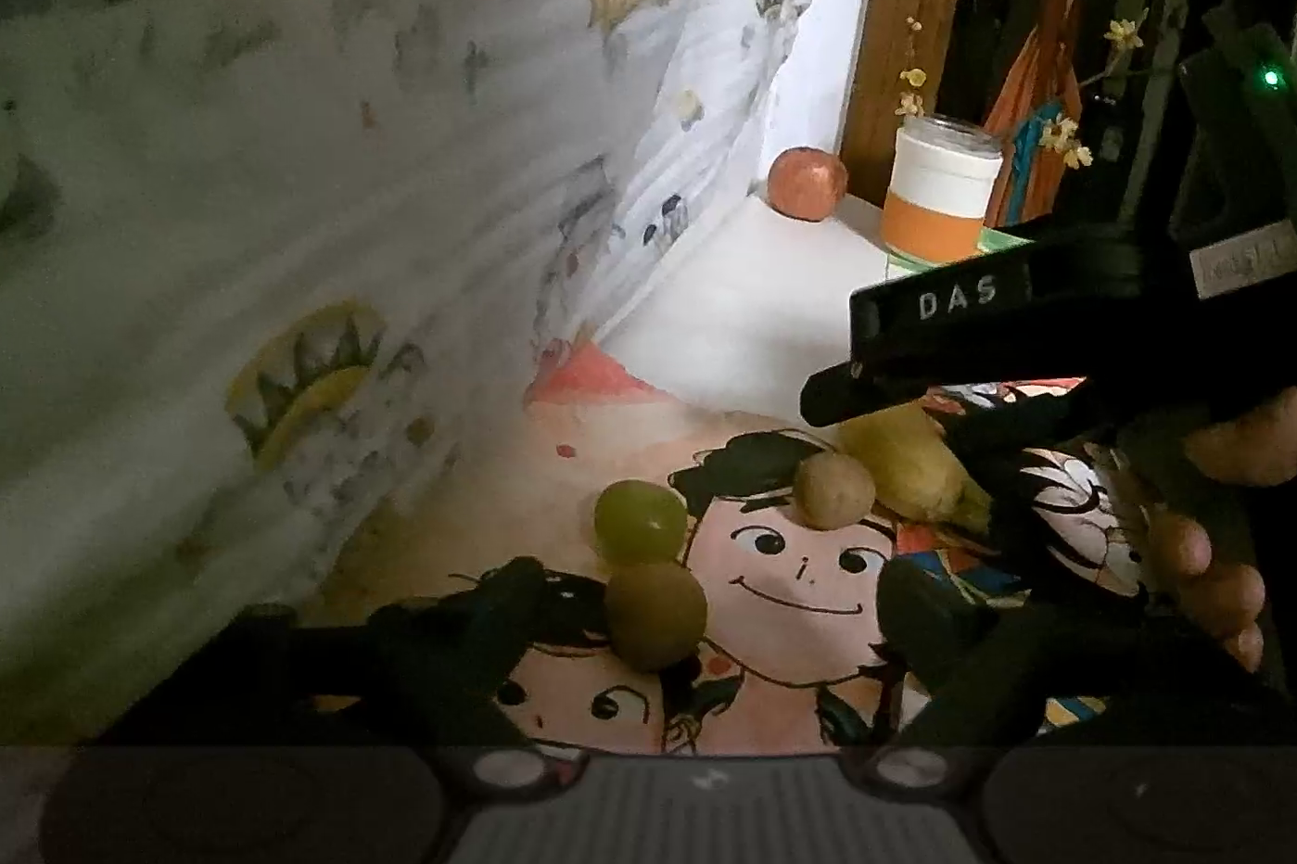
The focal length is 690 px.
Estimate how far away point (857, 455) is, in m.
0.239
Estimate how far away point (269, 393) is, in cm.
8.9
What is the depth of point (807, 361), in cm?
33.2
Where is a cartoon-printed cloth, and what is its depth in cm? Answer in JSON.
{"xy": [357, 80], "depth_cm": 8.8}
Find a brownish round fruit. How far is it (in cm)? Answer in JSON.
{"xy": [655, 603], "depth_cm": 16.2}
